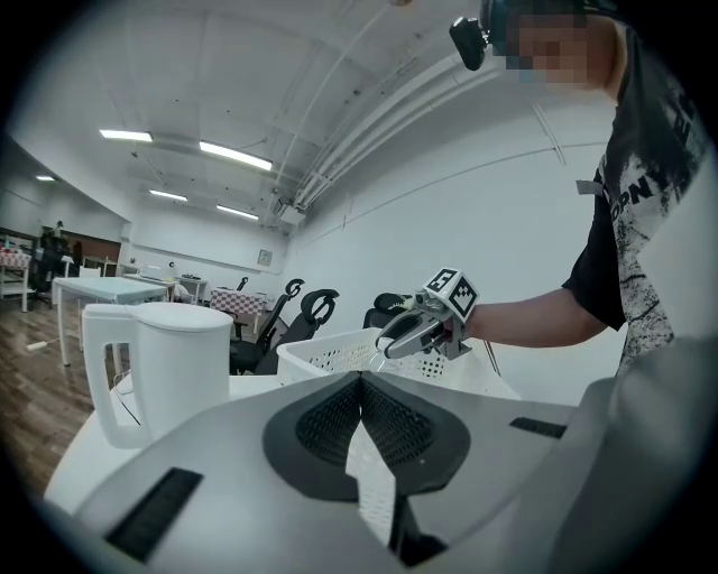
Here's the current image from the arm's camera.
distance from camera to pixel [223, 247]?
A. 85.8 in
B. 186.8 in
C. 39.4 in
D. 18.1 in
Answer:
B.
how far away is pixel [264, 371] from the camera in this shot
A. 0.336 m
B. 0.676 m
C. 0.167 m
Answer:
B.
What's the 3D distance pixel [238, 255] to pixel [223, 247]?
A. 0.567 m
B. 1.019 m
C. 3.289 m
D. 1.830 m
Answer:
A.
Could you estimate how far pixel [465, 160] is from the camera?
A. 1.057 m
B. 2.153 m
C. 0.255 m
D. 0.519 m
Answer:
A.
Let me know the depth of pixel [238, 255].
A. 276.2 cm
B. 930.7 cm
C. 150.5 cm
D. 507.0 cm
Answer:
D.
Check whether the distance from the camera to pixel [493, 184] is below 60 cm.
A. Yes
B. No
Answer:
B.
